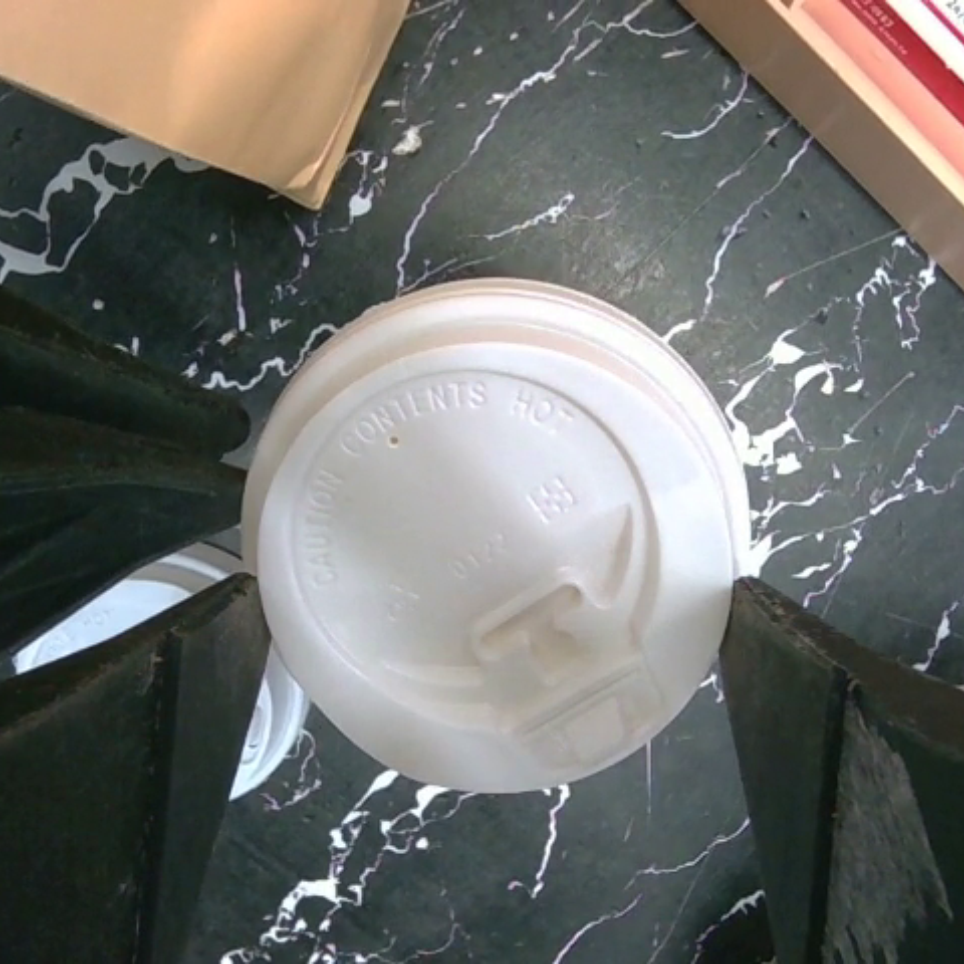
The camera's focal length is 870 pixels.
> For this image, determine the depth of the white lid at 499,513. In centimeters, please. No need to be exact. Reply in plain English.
Roughly 14 cm from the viewpoint.
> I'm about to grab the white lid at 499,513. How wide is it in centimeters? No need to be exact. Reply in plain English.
8 cm
